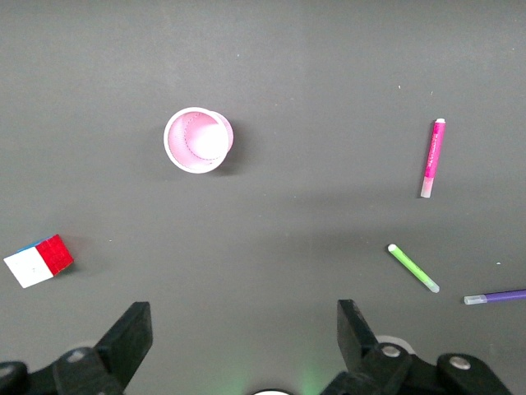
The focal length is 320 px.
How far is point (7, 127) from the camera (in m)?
0.53
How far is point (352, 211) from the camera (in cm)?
56.7
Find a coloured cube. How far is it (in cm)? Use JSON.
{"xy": [39, 260], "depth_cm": 53.2}
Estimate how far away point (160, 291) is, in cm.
61.3
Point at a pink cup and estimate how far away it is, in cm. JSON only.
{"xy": [197, 141], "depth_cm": 53.3}
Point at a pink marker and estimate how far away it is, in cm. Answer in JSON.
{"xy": [433, 158], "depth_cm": 53.3}
